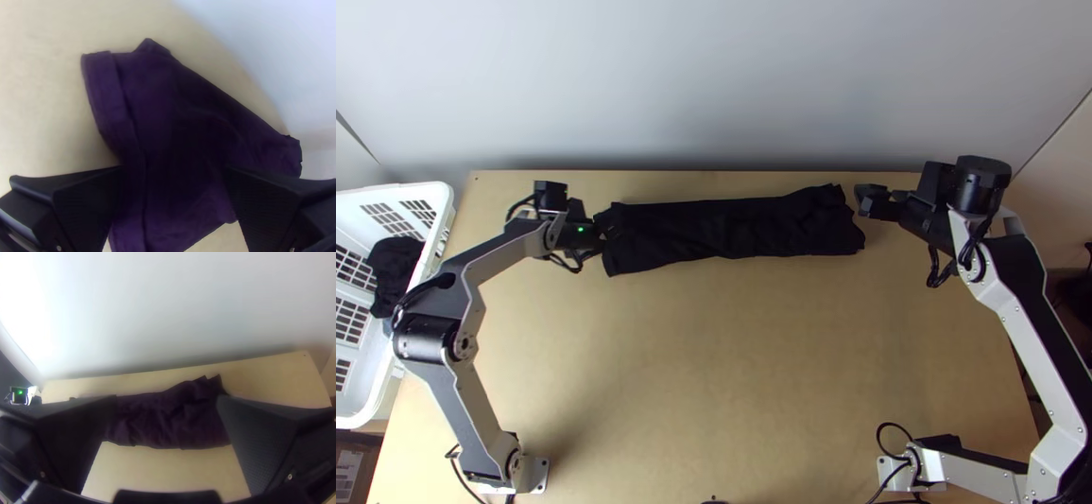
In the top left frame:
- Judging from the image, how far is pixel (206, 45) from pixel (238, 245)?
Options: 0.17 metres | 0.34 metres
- 0.34 metres
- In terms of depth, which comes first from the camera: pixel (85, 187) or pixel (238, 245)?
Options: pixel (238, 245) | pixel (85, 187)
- pixel (85, 187)
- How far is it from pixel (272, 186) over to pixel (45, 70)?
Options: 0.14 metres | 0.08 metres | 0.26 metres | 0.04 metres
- 0.14 metres
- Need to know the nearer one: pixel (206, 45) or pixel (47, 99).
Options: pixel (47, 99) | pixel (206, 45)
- pixel (47, 99)
